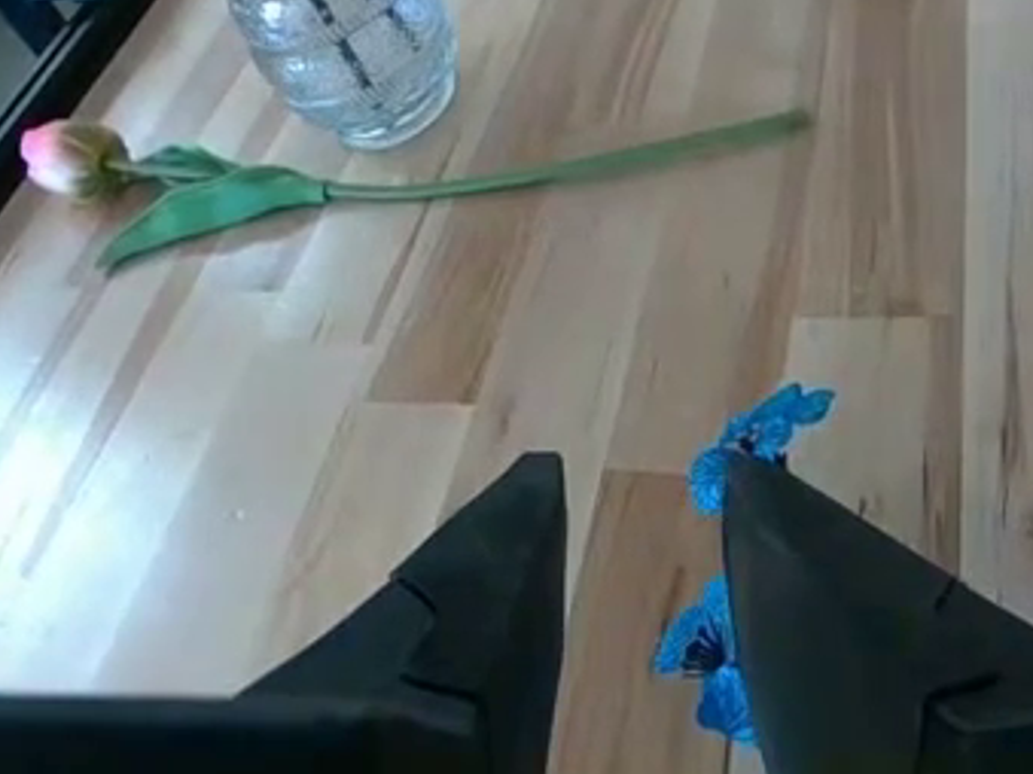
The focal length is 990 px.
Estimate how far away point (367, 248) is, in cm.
34.5
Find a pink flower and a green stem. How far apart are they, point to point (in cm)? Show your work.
Pink flower: at (74, 147), depth ≈ 40.6 cm
Green stem: at (763, 129), depth ≈ 31.6 cm
Gap across the image ≈ 26.6 cm
Depth gap = 40.6 − 31.6 = 9.0 cm
Total distance = √(gap across the image² + depth gap²) = √(26.6² + 9.0²) = 28.1 cm
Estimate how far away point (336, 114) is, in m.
0.363
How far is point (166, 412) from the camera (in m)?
0.329
